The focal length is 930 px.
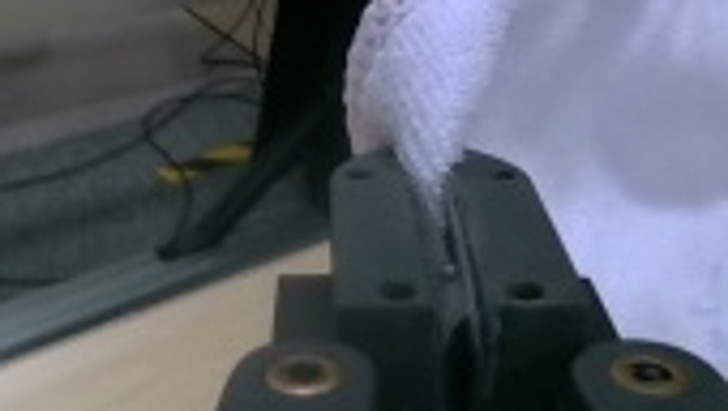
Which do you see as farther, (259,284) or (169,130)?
(169,130)

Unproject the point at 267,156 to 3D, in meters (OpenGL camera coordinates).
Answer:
(-0.167, 0.086, -1.591)

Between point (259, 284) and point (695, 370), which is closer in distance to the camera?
point (695, 370)

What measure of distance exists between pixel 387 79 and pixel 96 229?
4.971 ft

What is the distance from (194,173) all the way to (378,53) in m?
1.681

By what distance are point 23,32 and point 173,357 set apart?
1263 millimetres

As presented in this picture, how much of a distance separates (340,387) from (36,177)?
5.535 ft

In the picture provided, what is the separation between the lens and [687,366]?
7.4 cm

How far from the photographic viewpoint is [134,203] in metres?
1.663

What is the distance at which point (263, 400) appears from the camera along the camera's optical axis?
0.070 meters

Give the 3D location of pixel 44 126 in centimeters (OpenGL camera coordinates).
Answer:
(-62.5, 15.6, -179.2)

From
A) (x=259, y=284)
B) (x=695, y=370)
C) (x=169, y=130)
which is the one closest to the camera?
(x=695, y=370)

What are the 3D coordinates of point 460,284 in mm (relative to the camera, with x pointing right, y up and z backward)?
(9, -8, -93)

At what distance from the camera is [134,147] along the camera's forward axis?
180.5 centimetres

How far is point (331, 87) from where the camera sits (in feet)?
5.079

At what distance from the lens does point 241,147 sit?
190.3cm

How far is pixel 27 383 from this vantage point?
44.9cm

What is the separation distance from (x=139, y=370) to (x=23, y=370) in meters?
0.056

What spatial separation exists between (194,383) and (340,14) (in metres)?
1.079

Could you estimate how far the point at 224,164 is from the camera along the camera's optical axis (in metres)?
1.834

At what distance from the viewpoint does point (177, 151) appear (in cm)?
182.4

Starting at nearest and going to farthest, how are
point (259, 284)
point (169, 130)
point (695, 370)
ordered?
point (695, 370), point (259, 284), point (169, 130)
